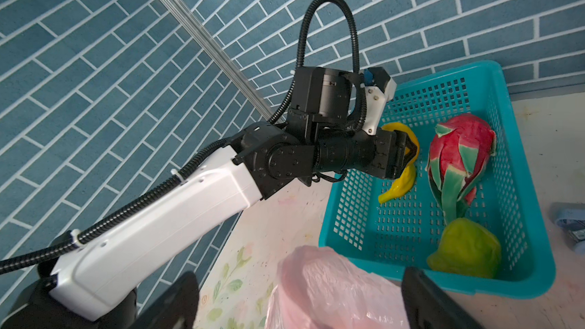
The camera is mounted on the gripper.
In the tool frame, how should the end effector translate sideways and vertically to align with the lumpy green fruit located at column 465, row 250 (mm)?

Right 215 millimeters / down 150 millimeters.

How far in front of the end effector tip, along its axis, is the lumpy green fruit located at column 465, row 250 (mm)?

142 millimeters.

